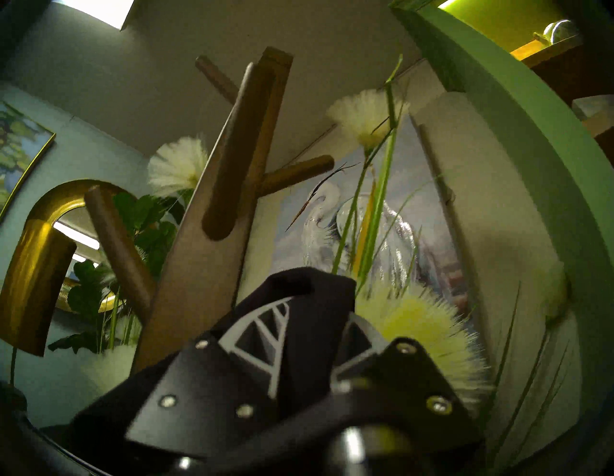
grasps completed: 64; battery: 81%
In this picture, how far from the camera is pixel (157, 226)? Roughly is fine.
104 centimeters
Find the distance between pixel (203, 231) and the camera. Roughly is fine.
19 centimeters
Who's closer to the camera, the peg at pixel (229, 186) or pixel (503, 347)?
the peg at pixel (229, 186)
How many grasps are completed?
64 grasps
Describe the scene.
A black gripper is in the foreground of an indoor room, looking up at a wooden stand with several protruding pegs. Around it are fluffy pale flowers and green stems, with a picture of white birds on the wall behind. A green curved structure runs down the right side, and a shiny gold curved object is on the left.
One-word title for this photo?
Flowers
Which is closer: pixel (249, 200), pixel (344, 35)?
pixel (249, 200)
